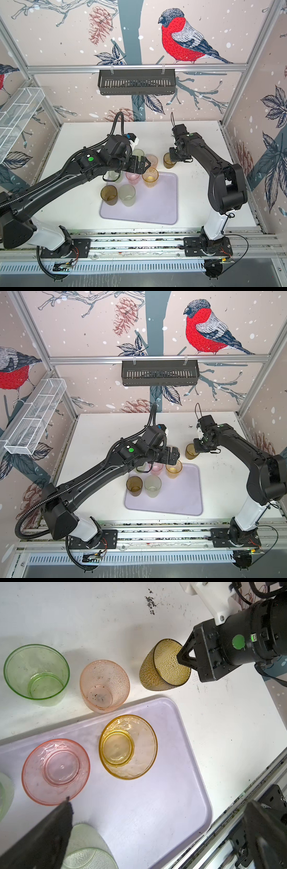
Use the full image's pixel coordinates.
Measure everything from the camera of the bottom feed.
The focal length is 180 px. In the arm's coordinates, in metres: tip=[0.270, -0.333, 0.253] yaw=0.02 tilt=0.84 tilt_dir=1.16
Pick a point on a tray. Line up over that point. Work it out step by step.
Tray: at (152, 821)
Going straight down, the gripper lands at: (98, 777)
Gap right in the image ≈ 0.101 m
Gap up in the image ≈ -0.074 m
Image right, in the arm's axes = (cos(yaw), sin(yaw)) = (cos(0.02), sin(0.02)) = (1.000, 0.020)
Image up, in the arm's axes = (-sin(yaw), cos(yaw)) = (-0.020, 1.000)
Move = gap right * image right + gap up * image up = 0.101 * (1.000, 0.020) + (-0.074) * (-0.020, 1.000) = (0.102, -0.072) m
Goal = tip + move = (0.270, -0.333) + (0.102, -0.072) = (0.372, -0.405) m
Distance to move = sqrt(0.102^2 + (-0.072)^2) = 0.125 m
Already lined up (within 0.02 m)? 0.125 >= 0.02, so no
